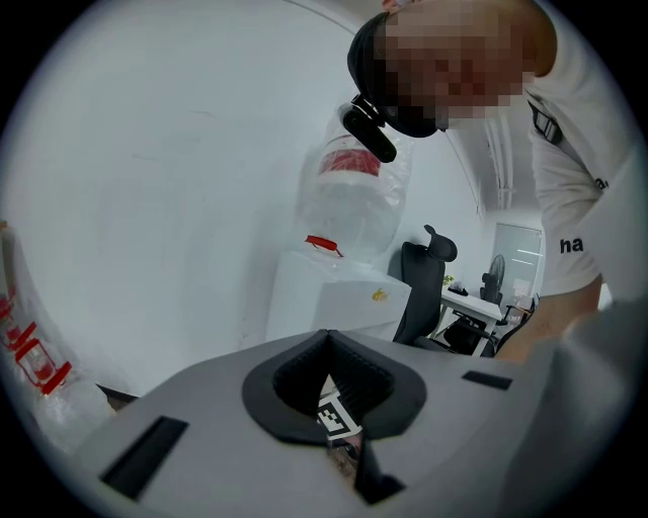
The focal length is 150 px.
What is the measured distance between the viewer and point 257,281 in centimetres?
44.2

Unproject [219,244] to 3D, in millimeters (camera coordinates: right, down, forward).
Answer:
(-289, -33, 372)

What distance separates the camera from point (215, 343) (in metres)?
0.403

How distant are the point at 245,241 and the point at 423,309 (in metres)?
0.953

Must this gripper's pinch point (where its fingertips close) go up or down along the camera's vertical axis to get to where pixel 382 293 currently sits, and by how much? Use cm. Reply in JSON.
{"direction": "down", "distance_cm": 2.9}

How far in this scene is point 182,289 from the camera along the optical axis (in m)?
0.337

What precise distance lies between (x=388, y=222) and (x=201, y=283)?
1.689 feet

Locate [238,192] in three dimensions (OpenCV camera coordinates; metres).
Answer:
(-0.235, -0.175, 0.370)

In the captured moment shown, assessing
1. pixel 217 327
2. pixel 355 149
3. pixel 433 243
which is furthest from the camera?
pixel 433 243

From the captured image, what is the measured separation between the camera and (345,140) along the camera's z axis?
0.947 ft

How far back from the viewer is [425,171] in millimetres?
779

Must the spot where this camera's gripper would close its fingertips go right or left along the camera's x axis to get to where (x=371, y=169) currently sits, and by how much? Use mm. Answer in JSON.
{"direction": "right", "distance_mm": 88}

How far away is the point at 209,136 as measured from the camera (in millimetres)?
290

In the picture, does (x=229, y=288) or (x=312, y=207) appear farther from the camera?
(x=229, y=288)

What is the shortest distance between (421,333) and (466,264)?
187.6cm

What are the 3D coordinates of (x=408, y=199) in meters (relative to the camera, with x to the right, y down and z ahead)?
(0.458, -0.307, 0.741)

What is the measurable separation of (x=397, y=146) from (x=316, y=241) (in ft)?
0.941

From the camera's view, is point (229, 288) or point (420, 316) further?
point (420, 316)

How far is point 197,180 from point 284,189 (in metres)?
0.243

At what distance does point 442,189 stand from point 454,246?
0.471 meters

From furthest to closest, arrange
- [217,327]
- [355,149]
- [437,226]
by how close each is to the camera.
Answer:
[437,226] > [217,327] > [355,149]

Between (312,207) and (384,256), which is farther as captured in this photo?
(384,256)

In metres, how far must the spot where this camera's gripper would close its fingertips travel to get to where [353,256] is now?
0.251

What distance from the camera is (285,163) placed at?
410 mm

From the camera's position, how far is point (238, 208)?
379 mm

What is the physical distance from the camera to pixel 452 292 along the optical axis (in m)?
1.190

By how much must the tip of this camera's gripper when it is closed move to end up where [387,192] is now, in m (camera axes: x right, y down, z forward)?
(0.126, -0.188, 0.187)
